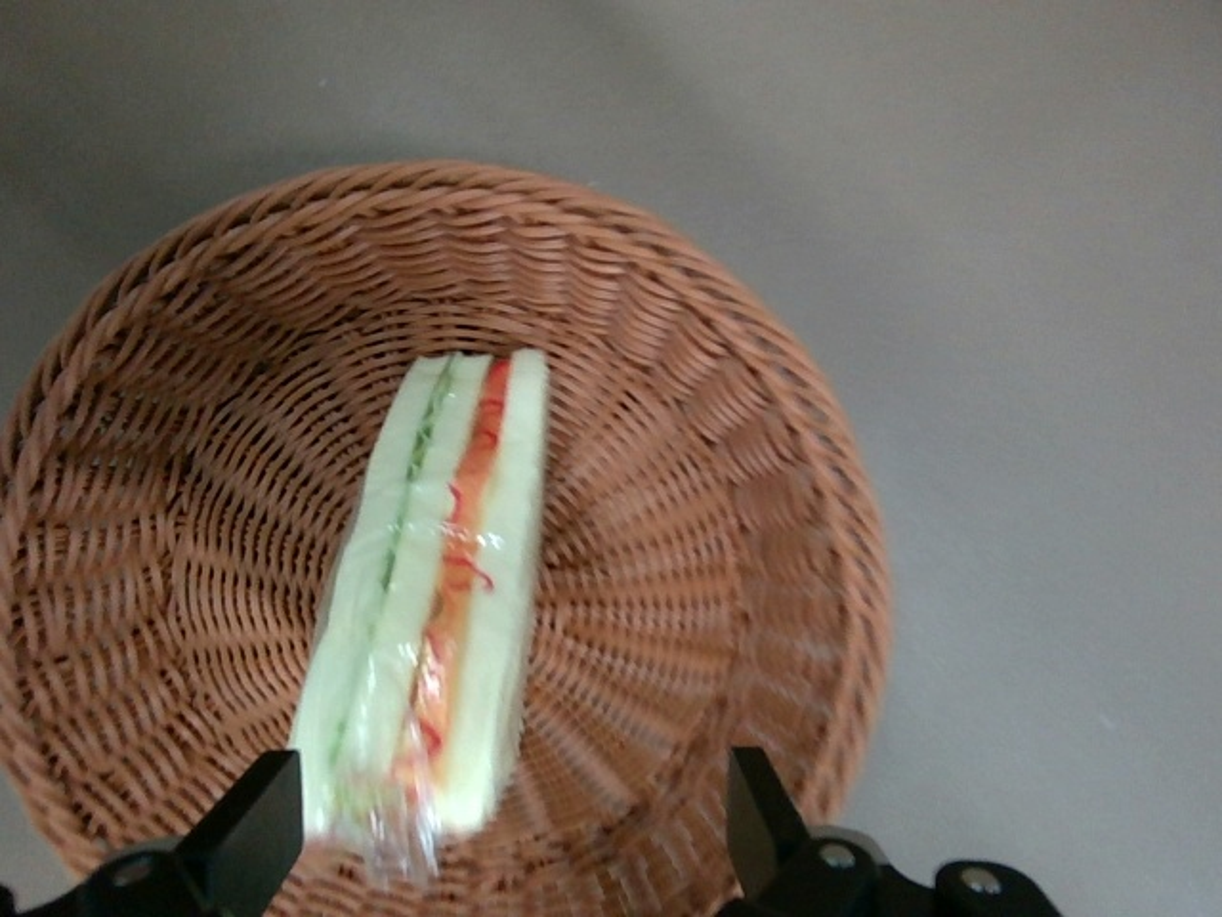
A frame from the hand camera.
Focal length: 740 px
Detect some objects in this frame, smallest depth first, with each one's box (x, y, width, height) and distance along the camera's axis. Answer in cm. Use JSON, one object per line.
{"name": "wrapped sandwich", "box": [290, 350, 258, 523], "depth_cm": 20.4}
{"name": "brown wicker basket", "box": [0, 162, 890, 753], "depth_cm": 26.4}

